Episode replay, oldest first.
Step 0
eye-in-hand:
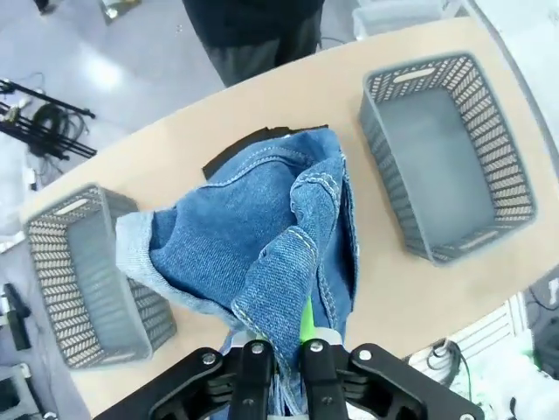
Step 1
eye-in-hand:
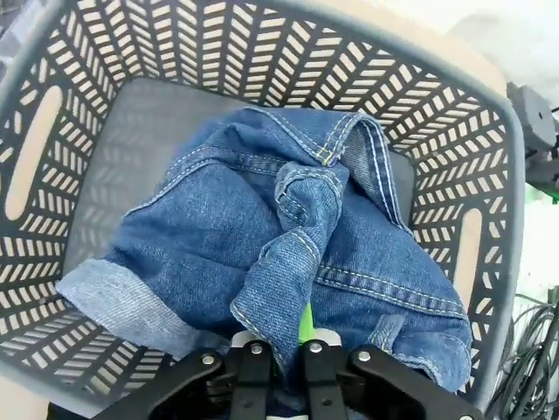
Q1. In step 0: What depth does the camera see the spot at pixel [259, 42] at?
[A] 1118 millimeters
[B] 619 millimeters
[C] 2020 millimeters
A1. [B]

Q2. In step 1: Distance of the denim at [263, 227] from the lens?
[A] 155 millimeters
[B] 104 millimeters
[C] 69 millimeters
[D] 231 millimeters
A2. [A]

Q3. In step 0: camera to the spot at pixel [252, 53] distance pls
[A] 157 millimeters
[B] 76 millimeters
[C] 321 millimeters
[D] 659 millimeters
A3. [D]

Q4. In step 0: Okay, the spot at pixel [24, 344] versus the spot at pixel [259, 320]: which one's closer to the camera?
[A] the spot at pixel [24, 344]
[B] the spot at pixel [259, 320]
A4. [B]

